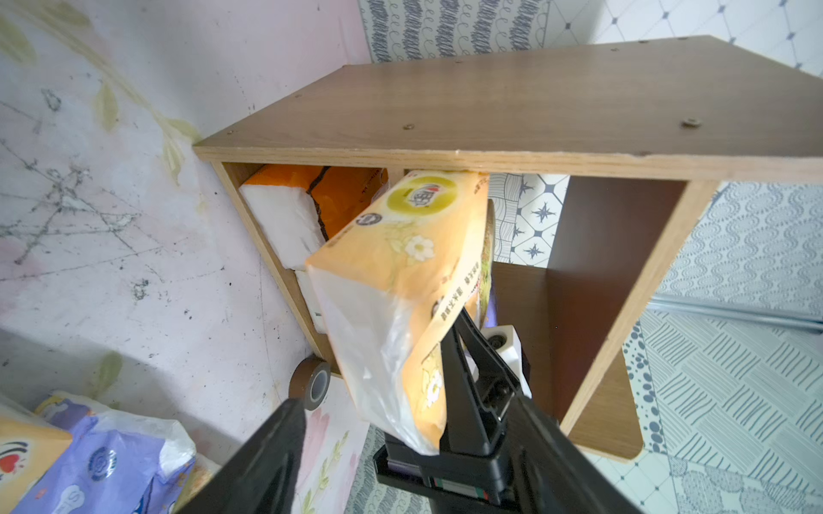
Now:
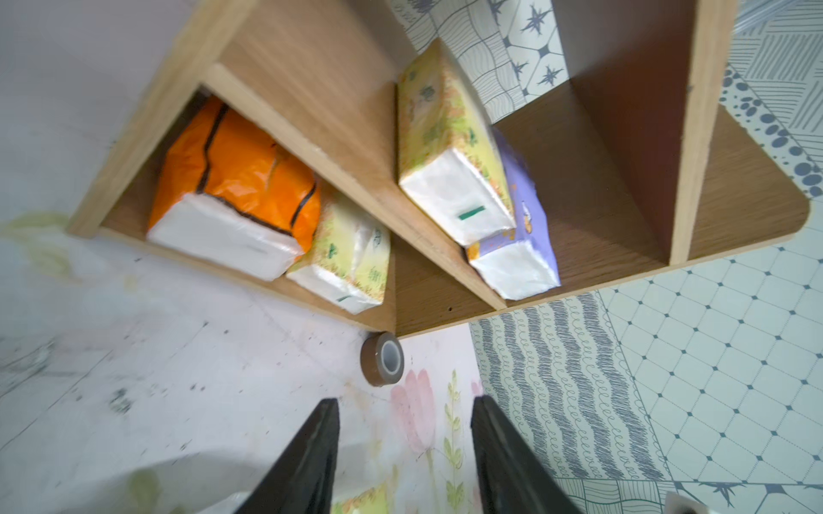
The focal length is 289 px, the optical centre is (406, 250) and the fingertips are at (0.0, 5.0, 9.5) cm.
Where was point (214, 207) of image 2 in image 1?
[305, 204]
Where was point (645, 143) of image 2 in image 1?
[573, 347]
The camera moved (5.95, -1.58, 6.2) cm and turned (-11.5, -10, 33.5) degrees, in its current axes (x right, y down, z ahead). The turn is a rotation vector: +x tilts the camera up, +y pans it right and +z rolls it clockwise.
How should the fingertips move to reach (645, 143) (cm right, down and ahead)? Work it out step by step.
Same point in image 1: (573, 347)
Lens distortion: small, but non-square pixels can throw off triangulation
Depth ≈ 18.9 cm
Right of the camera ≈ 15.7 cm
Down from the camera ≈ -6.6 cm
From the fingertips = (right, down, depth) - fingertips = (15.7, -6.6, 18.9) - (0.0, 5.0, 9.5) = (15.7, -11.6, 9.4) cm
Between the fingers? no
